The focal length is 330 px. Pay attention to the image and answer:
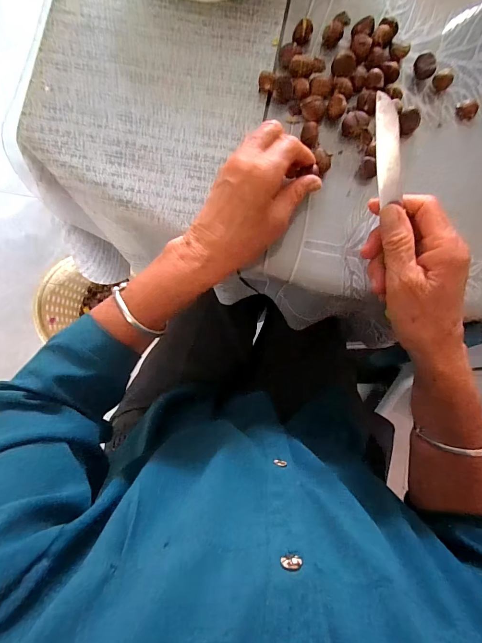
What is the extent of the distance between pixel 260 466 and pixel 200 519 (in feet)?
0.25

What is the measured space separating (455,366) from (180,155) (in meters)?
0.32

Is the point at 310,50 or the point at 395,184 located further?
the point at 310,50

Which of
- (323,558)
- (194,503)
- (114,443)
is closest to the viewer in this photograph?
(323,558)

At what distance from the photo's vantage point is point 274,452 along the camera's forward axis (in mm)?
317

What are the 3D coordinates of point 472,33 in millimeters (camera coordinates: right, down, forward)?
(236, -294, 341)

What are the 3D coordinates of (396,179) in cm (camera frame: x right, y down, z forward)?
(12.2, -11.1, 26.2)

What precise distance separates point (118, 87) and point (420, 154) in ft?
1.03

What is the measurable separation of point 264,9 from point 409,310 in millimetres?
345

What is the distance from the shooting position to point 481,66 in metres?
0.34

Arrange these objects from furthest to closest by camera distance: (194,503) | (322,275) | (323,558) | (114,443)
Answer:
(114,443)
(322,275)
(194,503)
(323,558)

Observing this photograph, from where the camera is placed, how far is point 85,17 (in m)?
0.35

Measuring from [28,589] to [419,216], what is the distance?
0.35 m

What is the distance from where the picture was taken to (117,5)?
0.35 meters

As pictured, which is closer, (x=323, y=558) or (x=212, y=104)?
(x=323, y=558)

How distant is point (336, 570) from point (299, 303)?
33.2 centimetres

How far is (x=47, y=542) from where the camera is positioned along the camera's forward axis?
0.20 m

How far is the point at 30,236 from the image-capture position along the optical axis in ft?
3.43

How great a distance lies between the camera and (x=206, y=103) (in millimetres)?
340

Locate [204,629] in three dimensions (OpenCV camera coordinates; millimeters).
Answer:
(-18, 149, 162)

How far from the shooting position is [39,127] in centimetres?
33.9

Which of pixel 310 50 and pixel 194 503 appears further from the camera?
pixel 310 50

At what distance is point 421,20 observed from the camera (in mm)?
344
